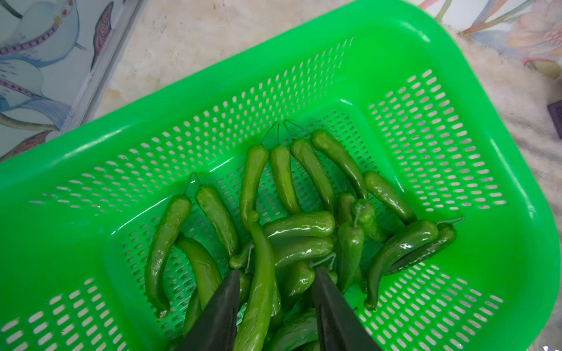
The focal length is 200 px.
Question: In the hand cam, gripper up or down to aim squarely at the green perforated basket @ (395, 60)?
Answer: up

